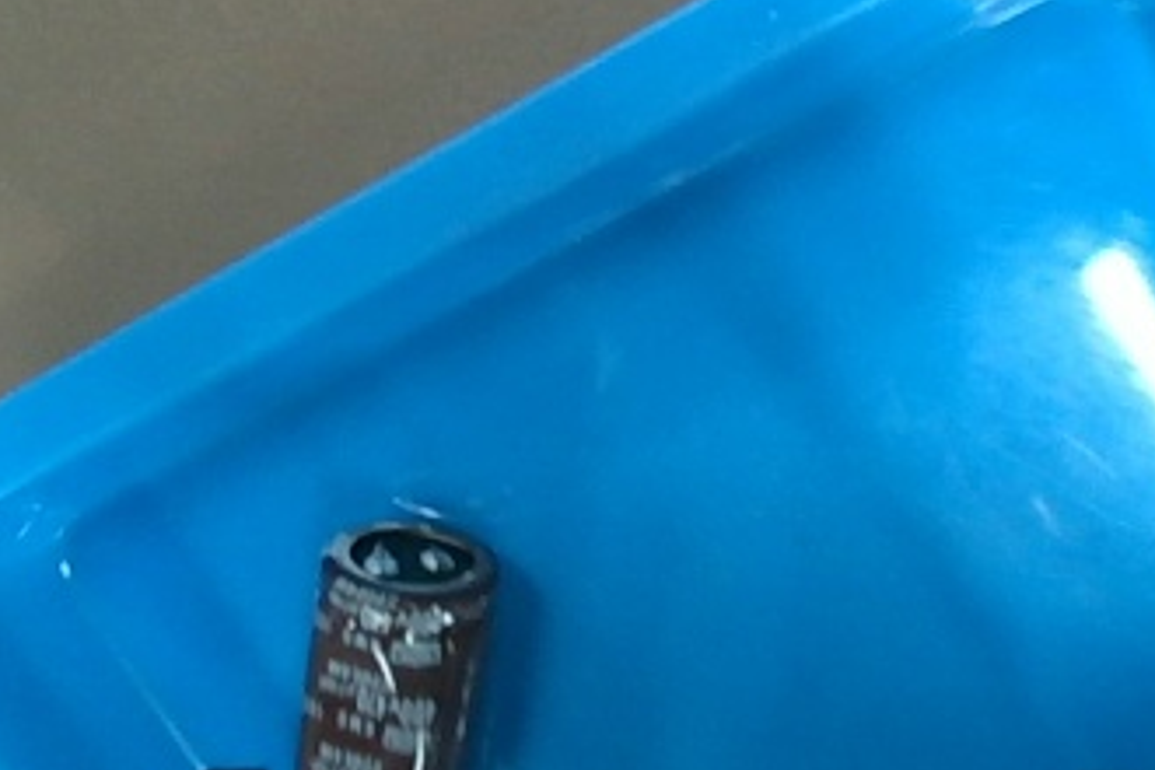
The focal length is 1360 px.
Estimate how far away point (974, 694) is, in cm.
24.9
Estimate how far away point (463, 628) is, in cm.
22.6
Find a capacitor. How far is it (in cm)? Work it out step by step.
Pixel: (390, 708)
Endpoints: (304, 701), (470, 727)
Apparent span = sqrt((470 - 304)^2 + (727 - 701)^2) = 168 px
True span ≈ 2.8 cm
Distance from the camera = focal length * true span / apparent span = 1360 * 2.8 / 168 = 22.7 cm
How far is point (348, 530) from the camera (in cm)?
24.6
